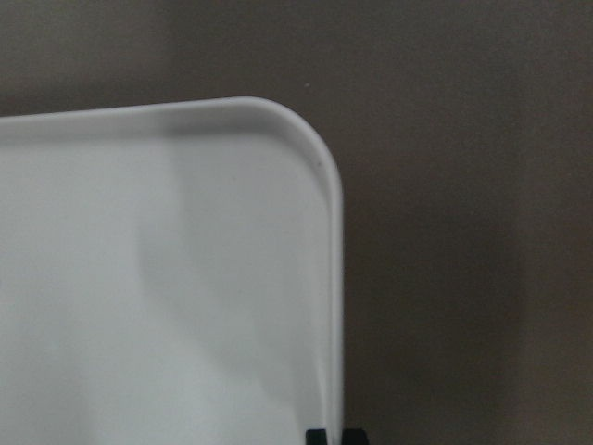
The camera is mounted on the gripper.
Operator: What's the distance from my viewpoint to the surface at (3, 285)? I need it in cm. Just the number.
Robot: 20.5
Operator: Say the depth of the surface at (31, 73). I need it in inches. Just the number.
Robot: 8.9
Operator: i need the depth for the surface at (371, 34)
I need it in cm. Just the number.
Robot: 17.5
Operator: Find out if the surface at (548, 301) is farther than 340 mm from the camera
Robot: no
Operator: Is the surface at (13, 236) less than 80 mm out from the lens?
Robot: no
